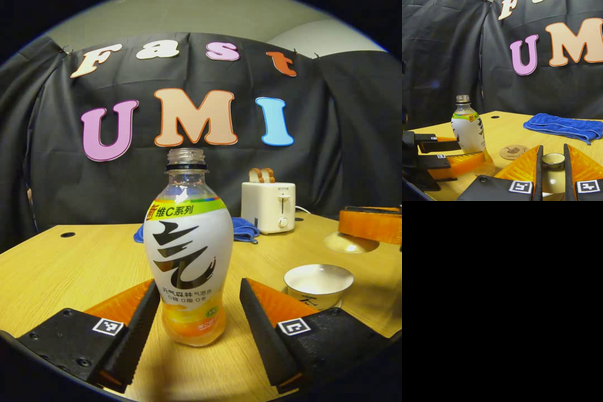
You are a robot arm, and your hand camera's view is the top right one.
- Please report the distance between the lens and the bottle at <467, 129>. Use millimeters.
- Approx. 220 mm.
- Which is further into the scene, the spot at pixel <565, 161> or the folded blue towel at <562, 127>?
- The folded blue towel at <562, 127>.
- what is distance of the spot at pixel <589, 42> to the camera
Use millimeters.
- Approx. 528 mm.
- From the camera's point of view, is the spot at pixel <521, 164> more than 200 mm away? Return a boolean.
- False
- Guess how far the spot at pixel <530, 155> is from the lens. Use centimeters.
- Approx. 12.1 cm.
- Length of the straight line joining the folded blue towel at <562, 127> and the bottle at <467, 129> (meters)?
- Approx. 0.389 m.
